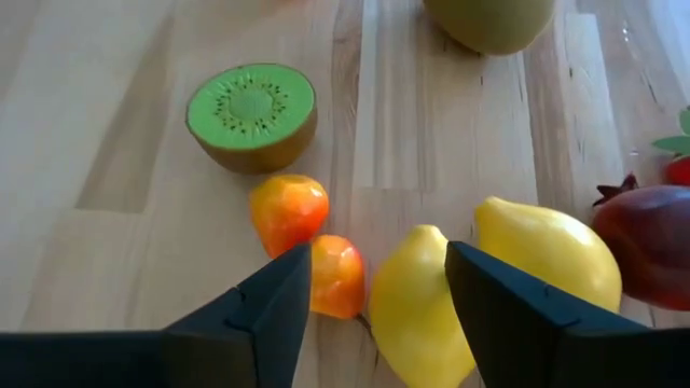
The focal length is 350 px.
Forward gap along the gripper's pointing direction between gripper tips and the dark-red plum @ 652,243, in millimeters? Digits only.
13
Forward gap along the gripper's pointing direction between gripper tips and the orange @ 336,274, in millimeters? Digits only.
14
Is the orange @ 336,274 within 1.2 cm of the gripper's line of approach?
No.
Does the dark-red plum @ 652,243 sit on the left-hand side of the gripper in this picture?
No.
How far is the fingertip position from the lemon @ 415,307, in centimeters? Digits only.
2.3
